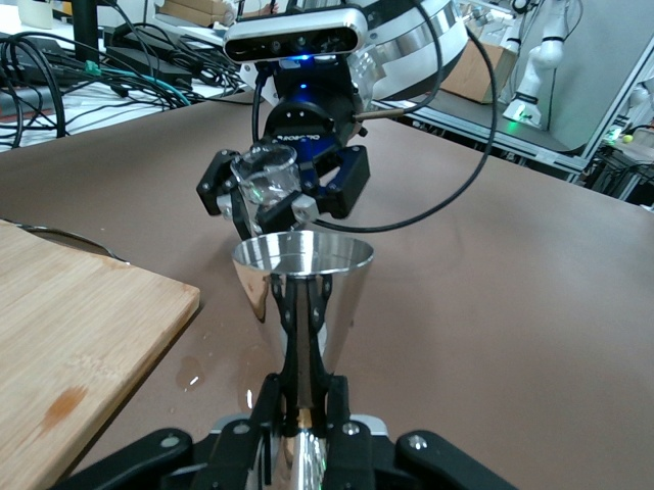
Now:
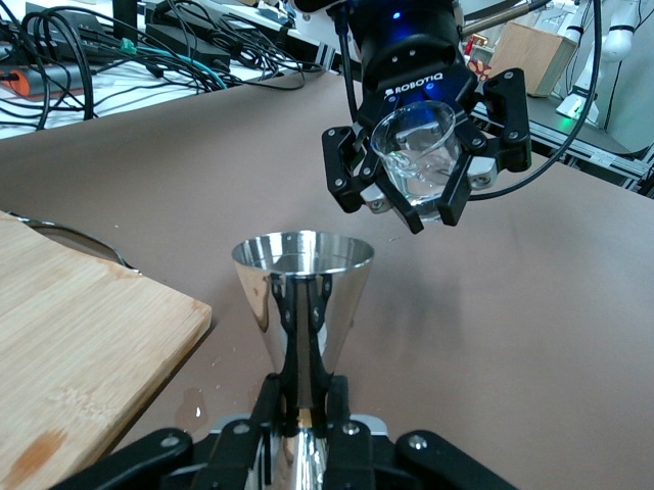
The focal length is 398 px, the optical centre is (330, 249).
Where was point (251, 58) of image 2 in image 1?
[212, 76]
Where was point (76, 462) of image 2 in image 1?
[98, 410]
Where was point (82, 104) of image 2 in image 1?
[54, 123]
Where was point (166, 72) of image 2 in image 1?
[130, 92]
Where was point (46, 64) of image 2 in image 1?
[16, 87]
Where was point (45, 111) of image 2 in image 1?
[19, 131]
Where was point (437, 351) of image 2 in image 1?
[401, 319]
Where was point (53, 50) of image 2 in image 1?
[21, 73]
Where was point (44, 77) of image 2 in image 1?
[16, 98]
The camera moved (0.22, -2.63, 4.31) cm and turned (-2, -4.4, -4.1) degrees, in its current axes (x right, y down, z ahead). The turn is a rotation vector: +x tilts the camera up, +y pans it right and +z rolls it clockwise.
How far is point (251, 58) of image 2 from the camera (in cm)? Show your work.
Same point in image 1: (212, 76)
Lens distortion: small
Corrected for the turn = (212, 76) rotated by (2, 4.4, 4.1) degrees = (256, 56)
Shift in x = 256 - 251 = 5 px, too small to triangulate
Depth by eye ~ 97.6 cm
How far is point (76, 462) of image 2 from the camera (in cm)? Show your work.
Same point in image 1: (98, 410)
Lens distortion: small
Corrected for the turn = (98, 410) rotated by (2, 4.4, 4.1) degrees = (130, 373)
Shift in y = 373 - 462 = -89 px
Pixels from centre = 373 - 249 = 124 px
Depth = (focal length * move down - pixels from centre * move ahead) / shift = (398 * (-2.63) - 124 * 4.31) / (-89) = (-1046.74 - 534.44) / (-89) = -1581.18 / (-89) = 17.8 cm
